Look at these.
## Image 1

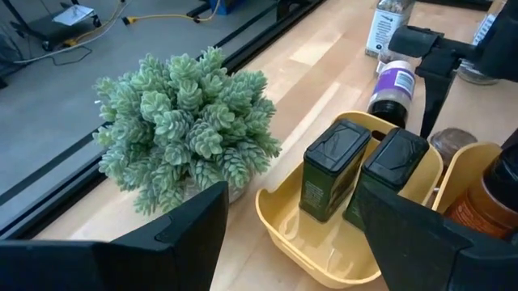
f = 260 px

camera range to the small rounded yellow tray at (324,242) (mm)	239
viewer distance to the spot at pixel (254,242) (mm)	246
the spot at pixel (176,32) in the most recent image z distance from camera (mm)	2424
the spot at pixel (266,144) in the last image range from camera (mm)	219
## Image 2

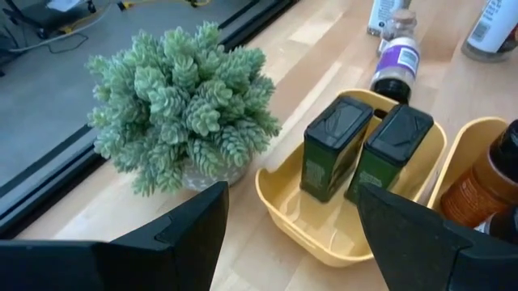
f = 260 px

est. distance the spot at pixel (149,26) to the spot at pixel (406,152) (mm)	2591
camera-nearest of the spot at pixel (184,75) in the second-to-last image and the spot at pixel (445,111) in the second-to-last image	spot at pixel (184,75) in the second-to-last image
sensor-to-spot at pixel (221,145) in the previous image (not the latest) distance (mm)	199
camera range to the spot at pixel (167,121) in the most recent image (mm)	175
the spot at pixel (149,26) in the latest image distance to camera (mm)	2281
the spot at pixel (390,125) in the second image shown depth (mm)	192
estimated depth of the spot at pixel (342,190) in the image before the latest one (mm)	229
